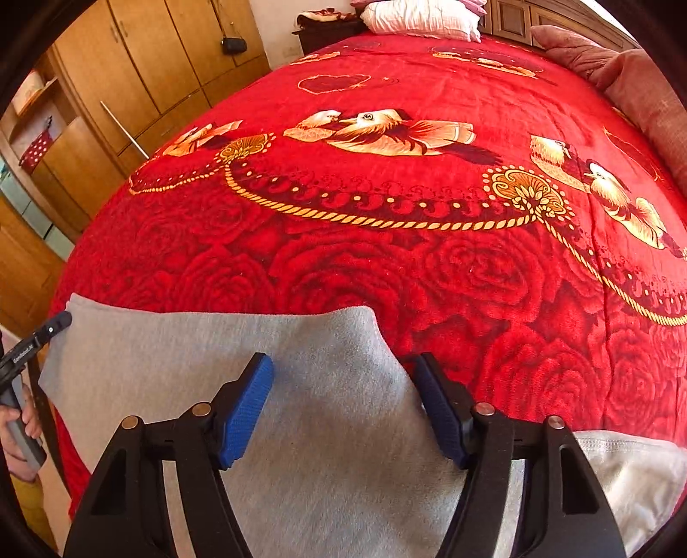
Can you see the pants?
yes
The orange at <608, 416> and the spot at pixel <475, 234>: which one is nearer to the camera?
not in frame
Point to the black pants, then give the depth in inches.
black pants not found
